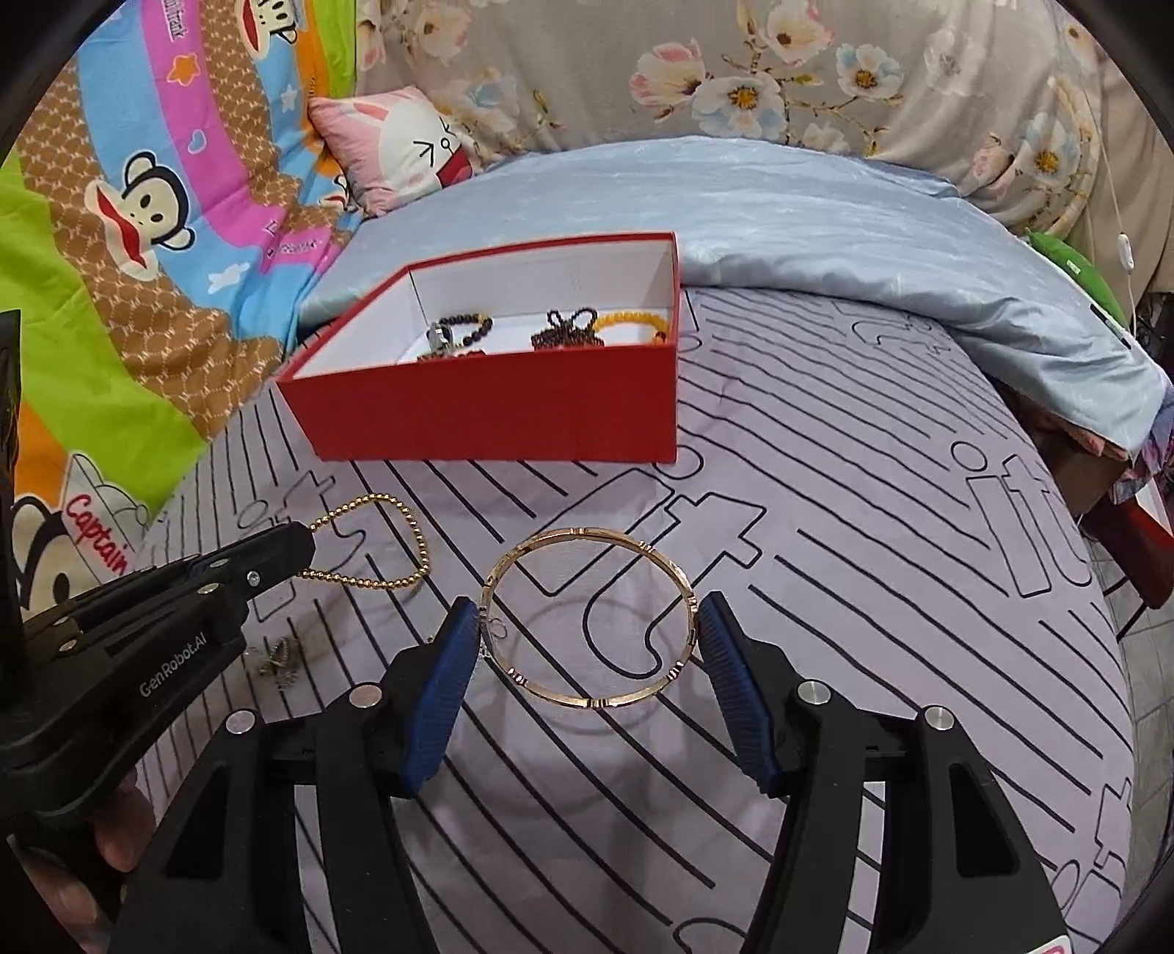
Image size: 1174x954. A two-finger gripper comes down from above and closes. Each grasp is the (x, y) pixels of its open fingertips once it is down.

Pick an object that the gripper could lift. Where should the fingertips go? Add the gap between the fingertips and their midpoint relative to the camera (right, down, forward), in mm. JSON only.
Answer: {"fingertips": [[594, 671], [597, 740]], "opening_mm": 27, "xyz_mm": [2, 74, 148]}

